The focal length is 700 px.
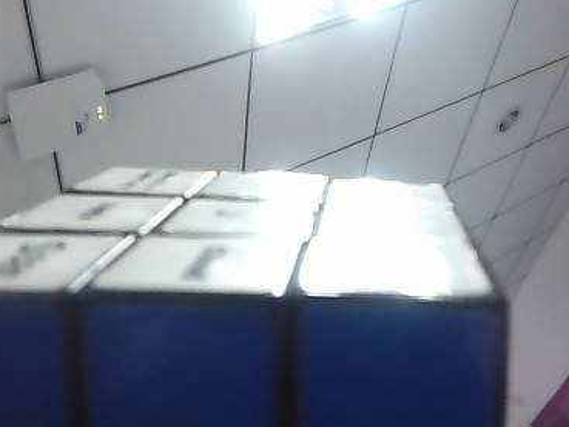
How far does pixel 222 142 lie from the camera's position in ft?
6.688

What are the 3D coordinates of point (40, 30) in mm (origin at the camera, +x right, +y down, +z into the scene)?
(-517, -390, 1484)

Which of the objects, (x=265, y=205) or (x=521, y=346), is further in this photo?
(x=521, y=346)

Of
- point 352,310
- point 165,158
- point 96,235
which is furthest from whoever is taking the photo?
point 165,158

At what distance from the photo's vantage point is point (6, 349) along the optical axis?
0.073 metres

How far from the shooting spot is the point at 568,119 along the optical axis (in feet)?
10.629

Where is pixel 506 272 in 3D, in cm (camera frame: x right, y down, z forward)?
(131.6, 34.6, 416.0)

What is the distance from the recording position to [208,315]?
0.231 ft

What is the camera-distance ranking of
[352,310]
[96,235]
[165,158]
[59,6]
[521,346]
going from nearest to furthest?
[352,310]
[96,235]
[59,6]
[165,158]
[521,346]

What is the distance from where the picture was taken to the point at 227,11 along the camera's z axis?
5.631ft

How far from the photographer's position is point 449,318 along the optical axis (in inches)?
2.74

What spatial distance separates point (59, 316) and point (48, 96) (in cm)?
163.3

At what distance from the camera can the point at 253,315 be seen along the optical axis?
2.75 inches

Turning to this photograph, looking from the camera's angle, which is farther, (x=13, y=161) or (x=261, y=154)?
(x=261, y=154)

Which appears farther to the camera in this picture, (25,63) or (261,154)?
(261,154)

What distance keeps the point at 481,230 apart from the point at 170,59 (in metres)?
2.299

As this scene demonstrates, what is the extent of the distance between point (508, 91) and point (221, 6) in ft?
4.887

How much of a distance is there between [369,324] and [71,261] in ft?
0.115

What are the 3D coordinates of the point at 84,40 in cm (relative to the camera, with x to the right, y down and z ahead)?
(-44.7, -38.6, 155.8)

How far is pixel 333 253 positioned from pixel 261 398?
20mm

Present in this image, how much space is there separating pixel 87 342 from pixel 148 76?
1719mm

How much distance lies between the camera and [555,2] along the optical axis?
2519 mm

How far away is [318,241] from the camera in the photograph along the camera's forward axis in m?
0.089
